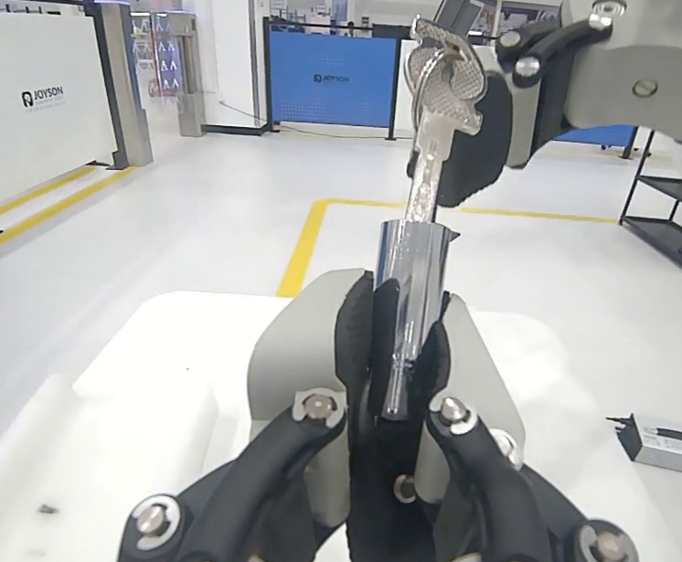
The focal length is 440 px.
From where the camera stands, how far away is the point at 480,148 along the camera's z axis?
0.598 feet

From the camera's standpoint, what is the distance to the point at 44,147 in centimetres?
283.6

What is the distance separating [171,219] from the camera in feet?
8.81

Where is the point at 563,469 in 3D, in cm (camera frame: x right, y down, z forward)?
(21.7, 18.3, 40.2)

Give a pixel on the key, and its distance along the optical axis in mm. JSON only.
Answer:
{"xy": [441, 90], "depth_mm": 126}

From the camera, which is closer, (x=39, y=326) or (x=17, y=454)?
(x=17, y=454)

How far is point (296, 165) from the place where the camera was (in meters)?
3.94

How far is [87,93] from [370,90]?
295.8 cm

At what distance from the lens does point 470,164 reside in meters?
0.19

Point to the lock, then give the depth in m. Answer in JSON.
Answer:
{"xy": [414, 292], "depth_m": 0.110}

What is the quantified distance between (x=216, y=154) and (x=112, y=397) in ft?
13.34

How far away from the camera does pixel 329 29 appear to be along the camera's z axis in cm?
488.4

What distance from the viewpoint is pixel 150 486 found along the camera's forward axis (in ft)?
1.08

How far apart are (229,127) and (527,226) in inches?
140.83

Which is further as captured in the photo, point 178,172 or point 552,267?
point 178,172

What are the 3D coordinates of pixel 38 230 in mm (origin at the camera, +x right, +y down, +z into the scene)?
(-1690, -282, 2485)

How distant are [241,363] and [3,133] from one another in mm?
2816

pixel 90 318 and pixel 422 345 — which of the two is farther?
pixel 90 318

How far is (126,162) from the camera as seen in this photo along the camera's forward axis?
3707mm
